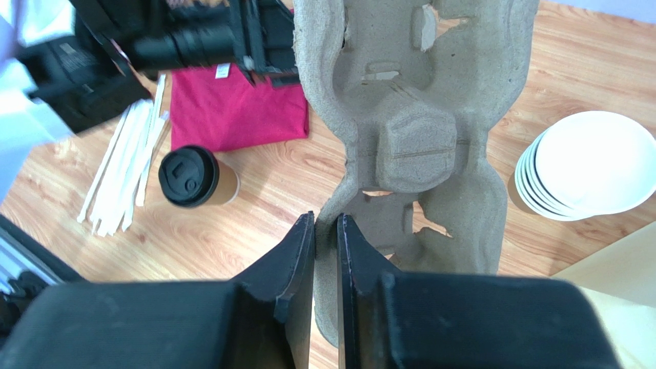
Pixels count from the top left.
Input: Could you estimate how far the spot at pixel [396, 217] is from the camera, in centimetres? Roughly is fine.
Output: approx. 18 cm
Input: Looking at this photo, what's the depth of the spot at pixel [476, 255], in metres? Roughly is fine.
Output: approx. 0.16 m
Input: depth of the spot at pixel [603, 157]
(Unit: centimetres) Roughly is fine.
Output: approx. 27 cm
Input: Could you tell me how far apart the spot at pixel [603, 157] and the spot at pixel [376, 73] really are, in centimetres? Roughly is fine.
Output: approx. 24 cm
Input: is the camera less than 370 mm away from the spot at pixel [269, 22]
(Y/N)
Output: Y
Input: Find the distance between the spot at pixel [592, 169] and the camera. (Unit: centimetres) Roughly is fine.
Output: approx. 27 cm
